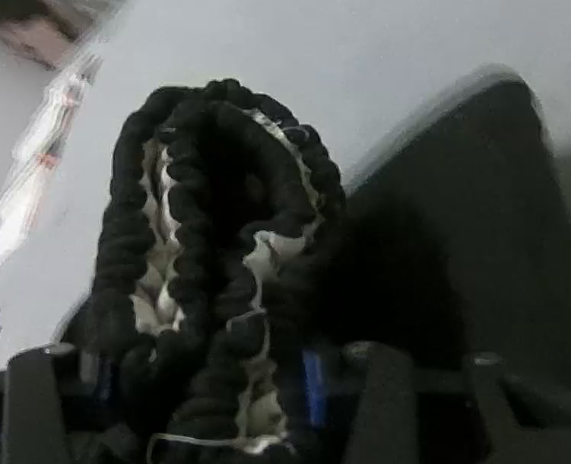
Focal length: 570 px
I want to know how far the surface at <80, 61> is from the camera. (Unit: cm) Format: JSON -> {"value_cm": 138.6}
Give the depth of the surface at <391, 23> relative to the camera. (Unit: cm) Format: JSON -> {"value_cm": 34.2}
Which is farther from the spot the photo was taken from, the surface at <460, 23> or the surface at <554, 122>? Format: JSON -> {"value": "surface at <460, 23>"}
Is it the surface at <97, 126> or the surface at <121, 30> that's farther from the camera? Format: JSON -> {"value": "surface at <121, 30>"}
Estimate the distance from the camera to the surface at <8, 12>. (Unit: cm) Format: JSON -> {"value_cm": 214.1}
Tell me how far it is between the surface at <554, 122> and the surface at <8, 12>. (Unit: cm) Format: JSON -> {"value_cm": 250.9}
